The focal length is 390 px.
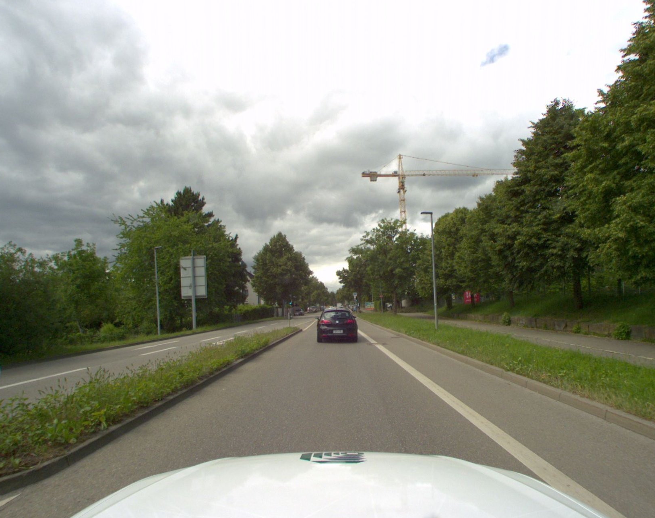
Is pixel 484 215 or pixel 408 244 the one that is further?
pixel 408 244

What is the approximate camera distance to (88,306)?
158 ft

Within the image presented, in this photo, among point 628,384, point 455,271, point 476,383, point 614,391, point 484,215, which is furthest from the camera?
point 455,271

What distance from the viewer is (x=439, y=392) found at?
21.8 feet

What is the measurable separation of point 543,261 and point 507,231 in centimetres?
236

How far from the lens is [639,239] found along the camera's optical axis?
12297mm

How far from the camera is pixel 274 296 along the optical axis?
58222mm

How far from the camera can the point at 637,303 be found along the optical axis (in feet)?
60.2

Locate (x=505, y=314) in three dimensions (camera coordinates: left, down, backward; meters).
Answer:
(-12.53, 3.94, -27.28)

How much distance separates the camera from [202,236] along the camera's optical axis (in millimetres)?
37670

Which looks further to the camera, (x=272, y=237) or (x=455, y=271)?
(x=272, y=237)

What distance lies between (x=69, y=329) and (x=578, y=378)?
1854cm

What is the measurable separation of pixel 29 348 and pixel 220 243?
952 inches

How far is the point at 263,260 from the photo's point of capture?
58770 millimetres

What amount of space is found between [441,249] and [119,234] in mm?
29417

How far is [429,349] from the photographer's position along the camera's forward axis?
13.1m

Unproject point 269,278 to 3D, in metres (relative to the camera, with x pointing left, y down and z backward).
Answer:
(8.91, 3.15, -59.41)

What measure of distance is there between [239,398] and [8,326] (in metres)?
11.6

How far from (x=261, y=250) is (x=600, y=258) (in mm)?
49169

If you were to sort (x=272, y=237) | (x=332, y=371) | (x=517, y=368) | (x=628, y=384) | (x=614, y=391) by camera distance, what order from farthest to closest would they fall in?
(x=272, y=237)
(x=332, y=371)
(x=517, y=368)
(x=628, y=384)
(x=614, y=391)

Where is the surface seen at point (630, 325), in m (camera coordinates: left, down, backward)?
(-12.50, 2.72, -15.91)

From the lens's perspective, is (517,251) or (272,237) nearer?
(517,251)

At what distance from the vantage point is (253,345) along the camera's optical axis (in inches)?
450
